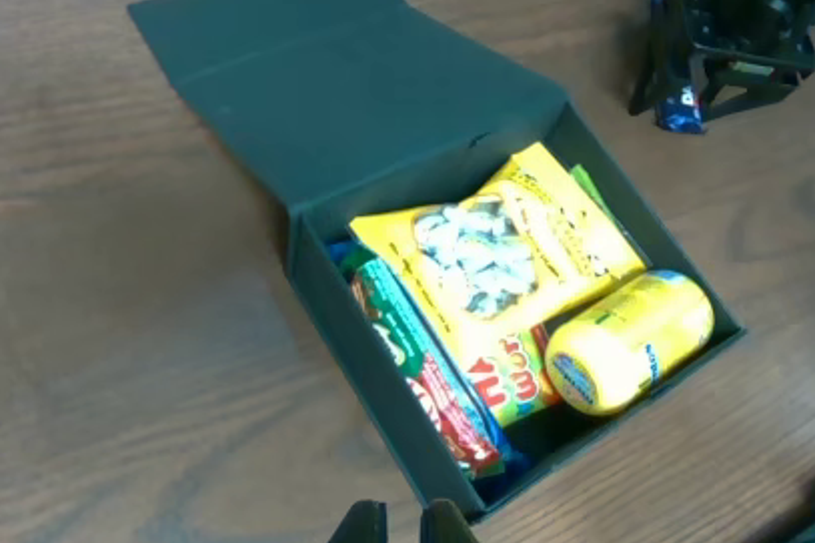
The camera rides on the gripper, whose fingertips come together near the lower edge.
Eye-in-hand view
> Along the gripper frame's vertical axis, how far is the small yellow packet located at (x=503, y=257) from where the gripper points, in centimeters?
Shift 7.8 cm down.
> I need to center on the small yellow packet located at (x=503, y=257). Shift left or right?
Right!
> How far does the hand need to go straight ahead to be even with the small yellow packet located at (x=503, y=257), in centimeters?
Roughly 29.7 cm ahead of the tips.
